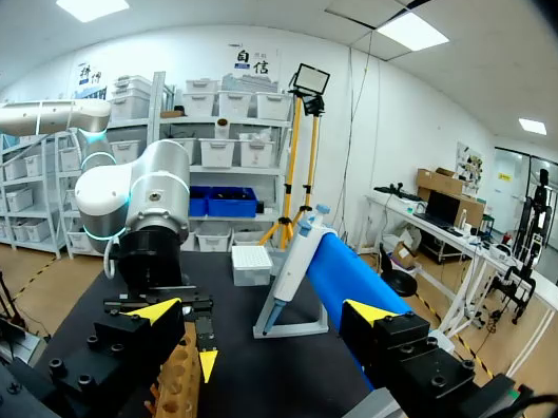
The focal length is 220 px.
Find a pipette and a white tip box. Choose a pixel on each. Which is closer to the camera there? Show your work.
Pipette: at (291, 264), depth ≈ 29.0 cm
White tip box: at (251, 264), depth ≈ 59.8 cm
Comparison: 29.0 < 59.8
Closer: pipette
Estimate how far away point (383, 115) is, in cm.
234.0
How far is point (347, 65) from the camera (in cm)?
205.9
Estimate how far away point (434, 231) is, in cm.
138.2
